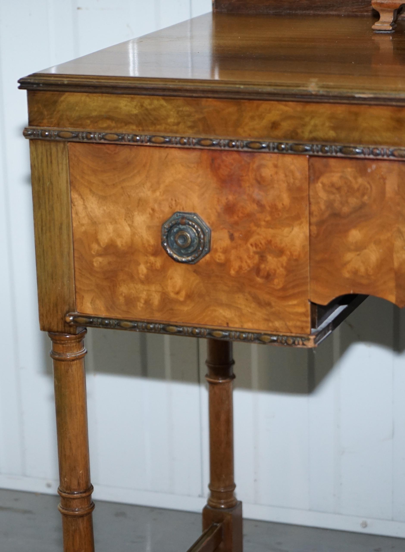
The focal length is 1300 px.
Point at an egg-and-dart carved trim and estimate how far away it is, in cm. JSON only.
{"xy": [188, 330], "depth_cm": 135.7}
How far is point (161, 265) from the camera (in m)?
1.345
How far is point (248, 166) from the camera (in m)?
1.289
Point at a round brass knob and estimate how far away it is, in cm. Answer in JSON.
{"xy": [186, 237], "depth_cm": 132.2}
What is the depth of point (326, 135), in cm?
125.8
